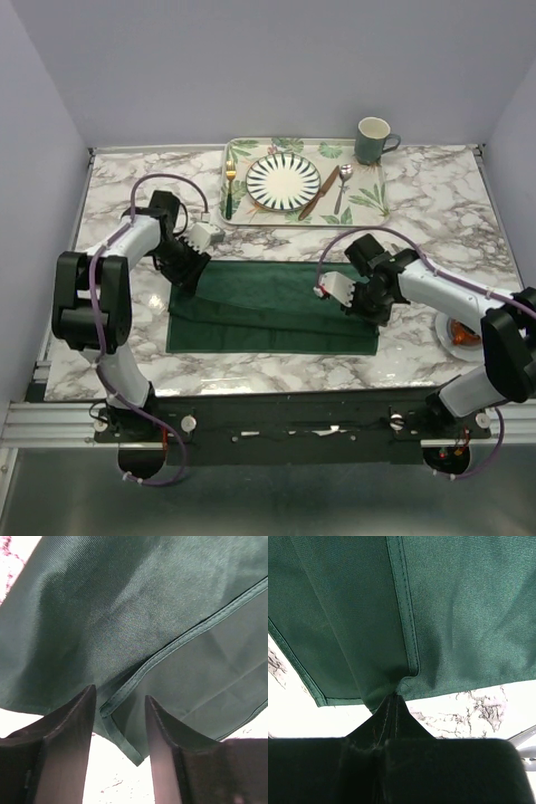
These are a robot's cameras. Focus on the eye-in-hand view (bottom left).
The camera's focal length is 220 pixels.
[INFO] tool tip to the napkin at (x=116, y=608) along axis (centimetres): 3.6
